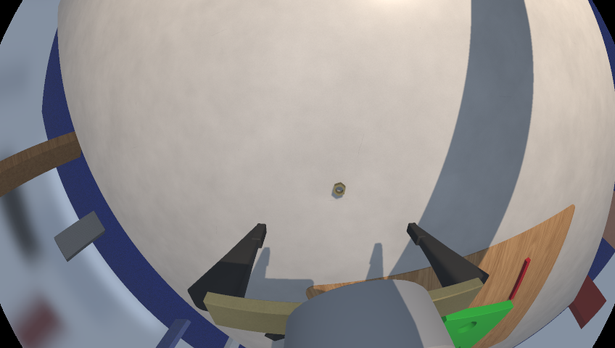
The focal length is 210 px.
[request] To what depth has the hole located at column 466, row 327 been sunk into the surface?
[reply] 1.0 centimeters
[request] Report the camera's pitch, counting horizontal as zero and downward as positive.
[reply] 67°
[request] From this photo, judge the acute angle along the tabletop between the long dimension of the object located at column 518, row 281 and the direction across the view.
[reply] 71°
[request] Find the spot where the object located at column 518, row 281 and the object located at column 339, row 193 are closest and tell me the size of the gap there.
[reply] 29.9 centimeters
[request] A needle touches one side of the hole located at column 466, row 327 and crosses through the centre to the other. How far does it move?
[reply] 3.8 centimeters
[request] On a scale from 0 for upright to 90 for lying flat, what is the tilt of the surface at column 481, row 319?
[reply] 90°
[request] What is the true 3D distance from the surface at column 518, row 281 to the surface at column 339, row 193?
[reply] 33.3 centimeters
